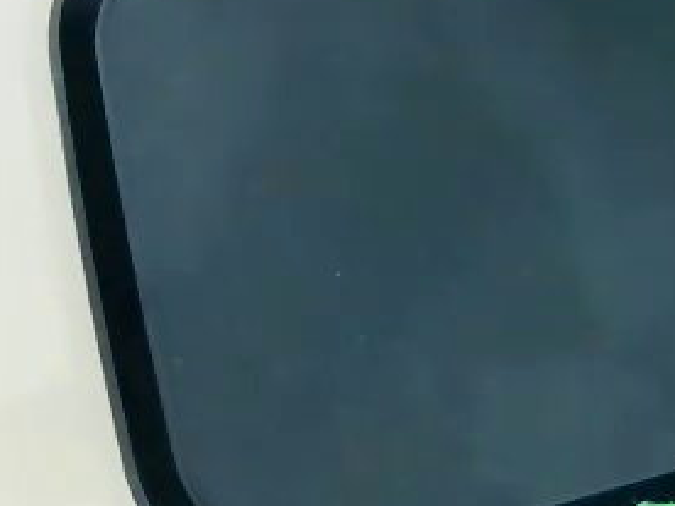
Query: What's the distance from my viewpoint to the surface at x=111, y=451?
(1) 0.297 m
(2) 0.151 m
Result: 1
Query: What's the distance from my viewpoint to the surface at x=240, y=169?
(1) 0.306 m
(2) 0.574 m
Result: 1
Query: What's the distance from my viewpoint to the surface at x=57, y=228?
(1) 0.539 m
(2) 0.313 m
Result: 2
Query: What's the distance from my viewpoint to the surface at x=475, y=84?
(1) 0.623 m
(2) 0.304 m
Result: 2
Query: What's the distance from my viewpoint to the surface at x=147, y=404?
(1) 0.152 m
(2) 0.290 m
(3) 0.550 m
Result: 2
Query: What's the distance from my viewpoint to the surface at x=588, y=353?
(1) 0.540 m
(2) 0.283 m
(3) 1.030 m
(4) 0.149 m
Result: 2
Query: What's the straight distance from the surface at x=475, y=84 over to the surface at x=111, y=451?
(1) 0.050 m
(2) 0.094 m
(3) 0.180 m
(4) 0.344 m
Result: 3
